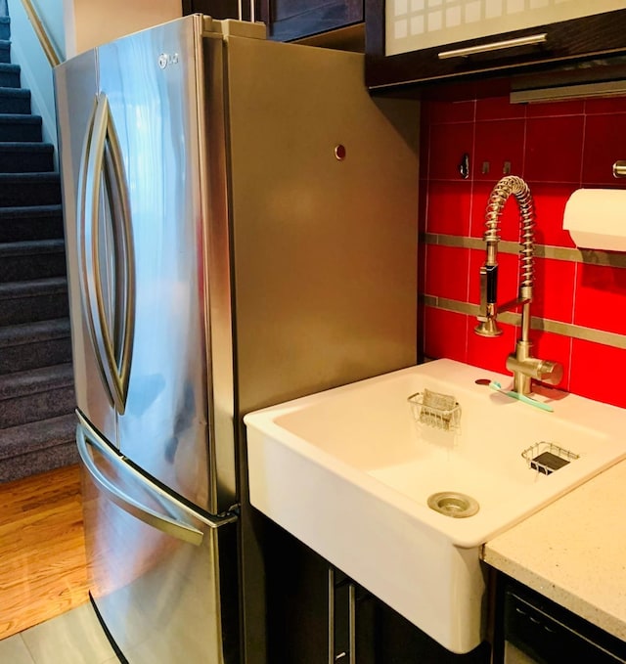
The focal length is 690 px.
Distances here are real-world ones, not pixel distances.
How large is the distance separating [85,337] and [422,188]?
0.95 m

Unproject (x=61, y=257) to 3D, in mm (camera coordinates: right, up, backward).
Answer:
(-1304, 385, -3590)

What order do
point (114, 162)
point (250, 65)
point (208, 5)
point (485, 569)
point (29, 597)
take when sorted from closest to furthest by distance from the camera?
point (485, 569), point (250, 65), point (114, 162), point (208, 5), point (29, 597)

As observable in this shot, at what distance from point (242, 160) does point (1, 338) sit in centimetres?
230

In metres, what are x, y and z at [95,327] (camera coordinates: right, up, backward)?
(-0.53, 0.01, -1.70)

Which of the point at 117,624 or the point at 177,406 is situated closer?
the point at 177,406

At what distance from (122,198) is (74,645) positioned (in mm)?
1334

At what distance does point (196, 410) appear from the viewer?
142 cm

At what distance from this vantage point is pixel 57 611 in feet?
7.06

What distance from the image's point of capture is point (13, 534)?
8.41 feet

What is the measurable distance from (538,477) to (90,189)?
117 centimetres

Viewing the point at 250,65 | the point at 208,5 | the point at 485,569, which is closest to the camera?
the point at 485,569

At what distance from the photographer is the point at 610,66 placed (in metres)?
1.07

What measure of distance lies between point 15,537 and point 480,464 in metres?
1.86

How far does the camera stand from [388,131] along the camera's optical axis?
1.55 m

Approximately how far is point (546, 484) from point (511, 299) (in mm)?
581

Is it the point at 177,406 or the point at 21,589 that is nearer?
the point at 177,406

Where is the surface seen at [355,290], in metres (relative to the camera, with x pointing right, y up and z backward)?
(0.10, 0.09, -1.57)

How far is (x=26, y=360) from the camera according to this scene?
327cm

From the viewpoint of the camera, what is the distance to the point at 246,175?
1.32 m

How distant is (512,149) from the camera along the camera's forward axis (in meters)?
1.51

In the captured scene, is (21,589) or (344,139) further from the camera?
(21,589)

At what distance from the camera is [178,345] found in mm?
1421
